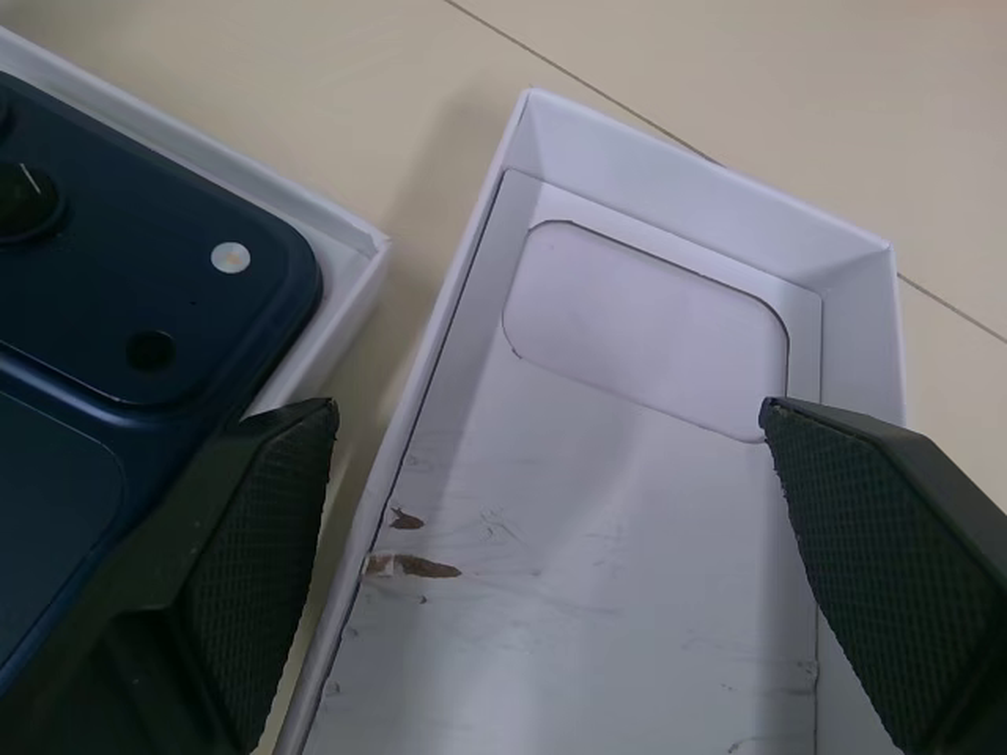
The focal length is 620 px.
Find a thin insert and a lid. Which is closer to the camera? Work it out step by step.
Thin insert: at (655, 324), depth ~ 15.3 cm
Lid: at (628, 472), depth ~ 13.1 cm
Depths: 13.1 < 15.3
Closer to the camera: lid
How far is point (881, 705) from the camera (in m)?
0.07
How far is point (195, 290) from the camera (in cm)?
10.1
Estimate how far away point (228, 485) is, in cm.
6.6
